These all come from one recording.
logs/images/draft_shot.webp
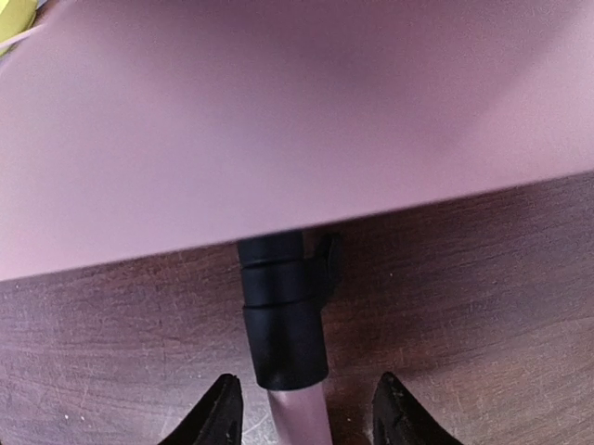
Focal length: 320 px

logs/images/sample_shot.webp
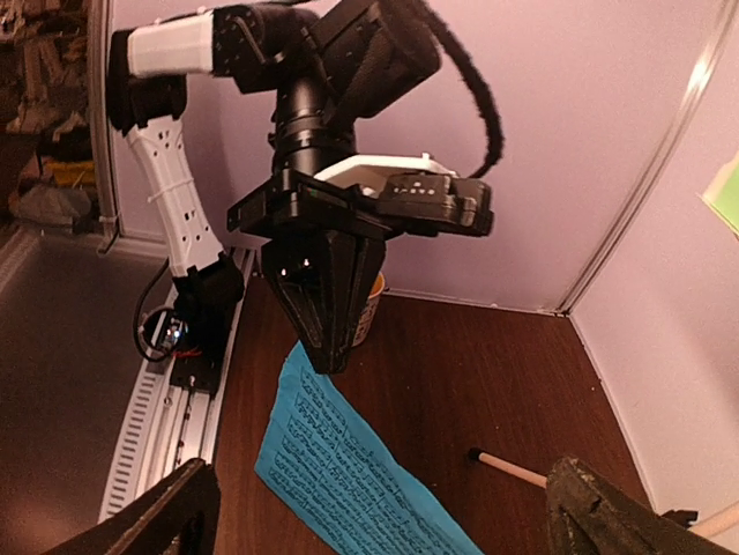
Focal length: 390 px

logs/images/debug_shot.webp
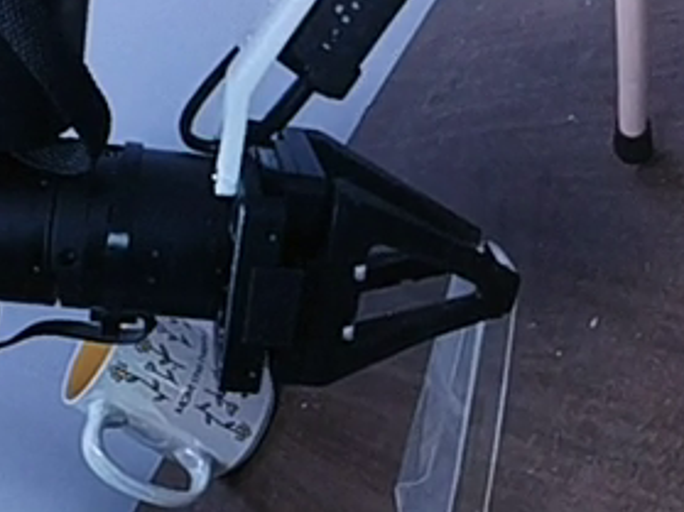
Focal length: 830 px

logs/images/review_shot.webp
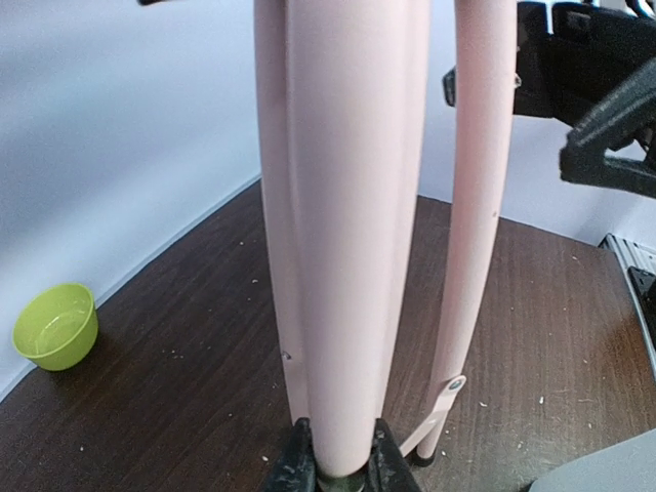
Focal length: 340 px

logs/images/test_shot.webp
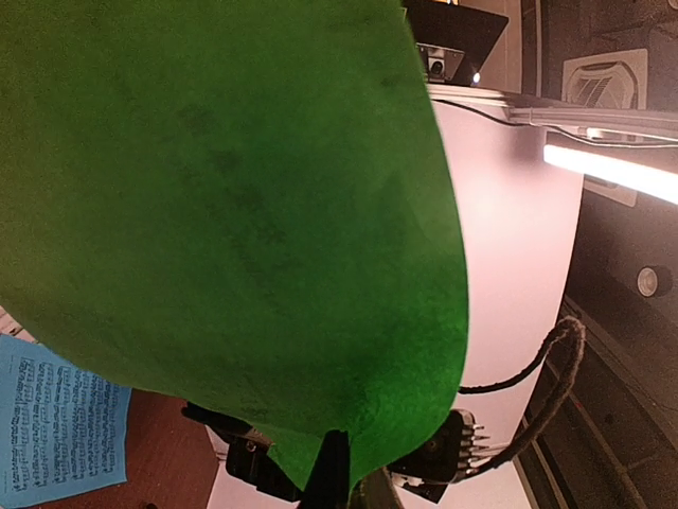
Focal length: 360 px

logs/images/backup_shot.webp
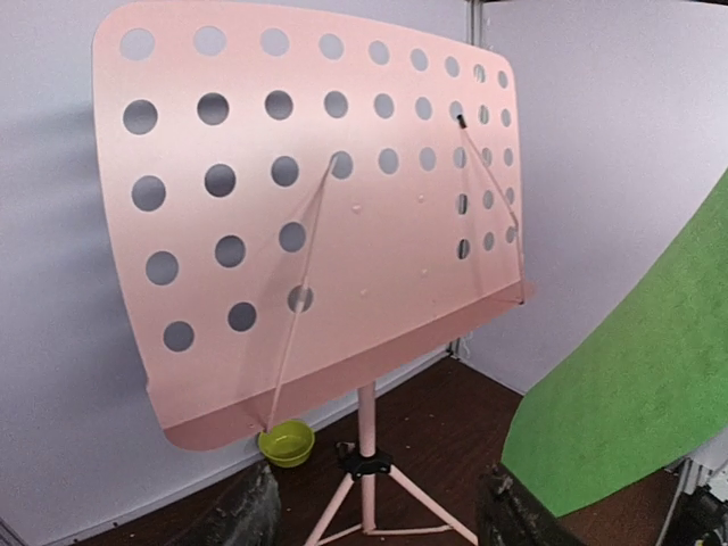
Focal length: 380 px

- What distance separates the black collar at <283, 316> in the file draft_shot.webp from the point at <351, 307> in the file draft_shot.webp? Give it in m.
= 0.050
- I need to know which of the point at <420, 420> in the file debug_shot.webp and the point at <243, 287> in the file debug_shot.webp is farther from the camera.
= point at <420, 420> in the file debug_shot.webp
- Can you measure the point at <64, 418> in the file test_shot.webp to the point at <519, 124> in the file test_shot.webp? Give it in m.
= 0.913
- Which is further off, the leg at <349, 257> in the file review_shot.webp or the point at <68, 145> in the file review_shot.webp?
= point at <68, 145> in the file review_shot.webp
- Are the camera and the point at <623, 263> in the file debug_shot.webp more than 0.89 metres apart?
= No.
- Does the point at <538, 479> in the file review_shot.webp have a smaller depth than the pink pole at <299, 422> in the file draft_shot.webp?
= No.
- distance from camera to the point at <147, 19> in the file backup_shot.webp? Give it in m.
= 0.156
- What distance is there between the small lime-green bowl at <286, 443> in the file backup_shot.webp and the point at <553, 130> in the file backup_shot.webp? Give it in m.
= 0.874
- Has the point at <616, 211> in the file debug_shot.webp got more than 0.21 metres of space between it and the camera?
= Yes.
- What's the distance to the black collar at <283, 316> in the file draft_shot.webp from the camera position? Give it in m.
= 0.090
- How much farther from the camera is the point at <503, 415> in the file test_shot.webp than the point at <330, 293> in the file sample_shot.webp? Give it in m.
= 0.734
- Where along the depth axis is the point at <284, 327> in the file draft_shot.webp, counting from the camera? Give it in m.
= 0.090
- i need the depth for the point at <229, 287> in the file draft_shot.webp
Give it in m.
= 0.142
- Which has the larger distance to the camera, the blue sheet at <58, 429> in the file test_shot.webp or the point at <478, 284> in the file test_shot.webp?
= point at <478, 284> in the file test_shot.webp
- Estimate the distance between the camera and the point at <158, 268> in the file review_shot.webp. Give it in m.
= 0.434
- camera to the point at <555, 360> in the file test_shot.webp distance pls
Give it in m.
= 2.776
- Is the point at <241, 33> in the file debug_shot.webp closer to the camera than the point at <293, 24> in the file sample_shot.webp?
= No.
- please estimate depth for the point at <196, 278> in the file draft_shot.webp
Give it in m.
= 0.145
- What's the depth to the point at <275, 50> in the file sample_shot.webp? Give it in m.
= 0.232
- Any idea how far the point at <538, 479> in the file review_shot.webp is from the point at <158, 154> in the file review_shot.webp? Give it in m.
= 0.592
